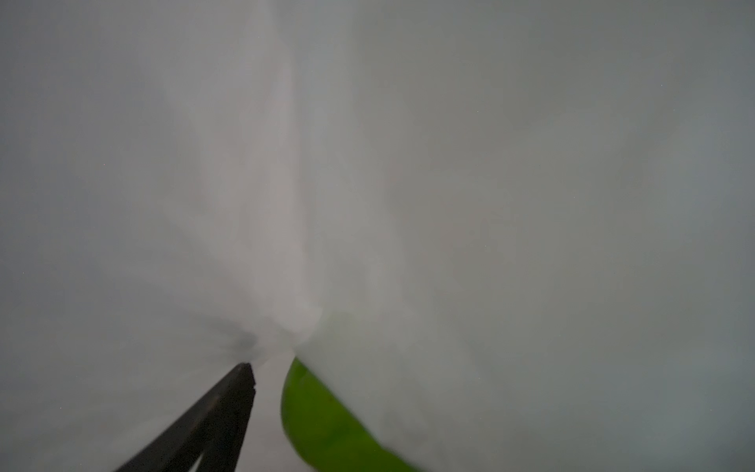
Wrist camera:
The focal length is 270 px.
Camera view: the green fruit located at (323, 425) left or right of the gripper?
left

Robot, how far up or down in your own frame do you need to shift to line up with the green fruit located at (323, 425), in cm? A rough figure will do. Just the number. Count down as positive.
5

